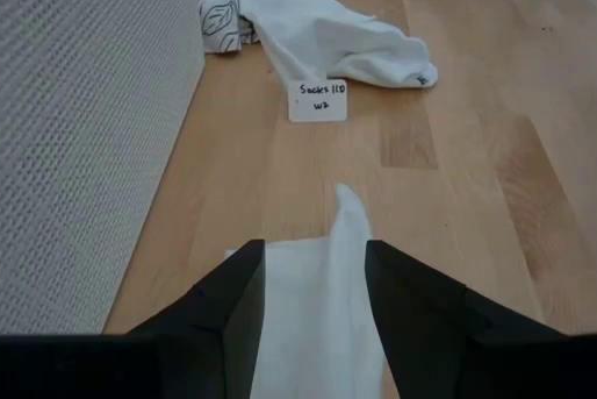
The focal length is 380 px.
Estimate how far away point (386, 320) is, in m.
0.091
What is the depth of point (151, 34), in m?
0.237
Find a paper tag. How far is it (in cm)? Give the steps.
Position in the image: (317, 97)
Edges: (288, 100), (346, 100)
Apparent span = 346 - 288 = 58 px
Actual span ≈ 4.9 cm
Distance = focal length × actual span / apparent span = 380 × 4.9 / 58 = 32.1 cm
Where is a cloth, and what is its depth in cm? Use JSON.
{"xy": [319, 358], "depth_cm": 18.6}
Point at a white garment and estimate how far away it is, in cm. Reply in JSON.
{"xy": [324, 42], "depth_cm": 32.3}
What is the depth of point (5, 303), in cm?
13.7
